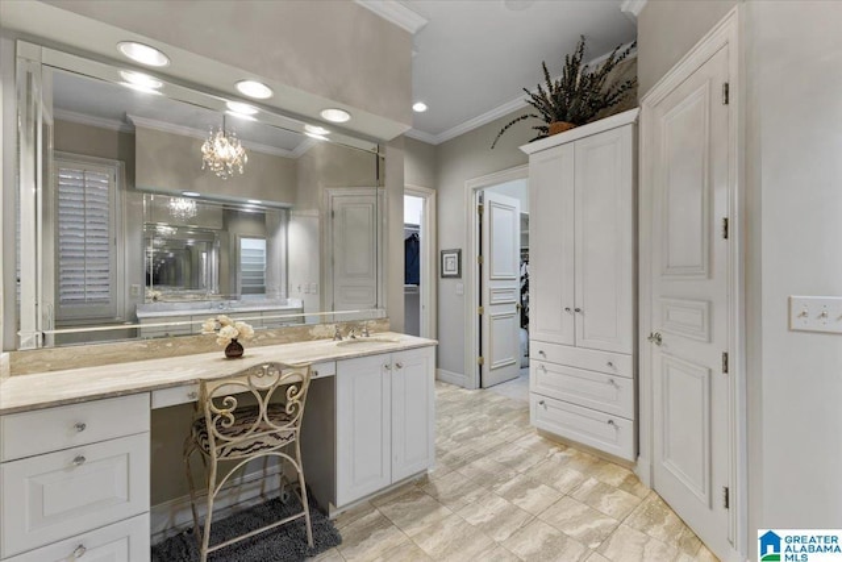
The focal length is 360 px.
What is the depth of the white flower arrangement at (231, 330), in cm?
177.7
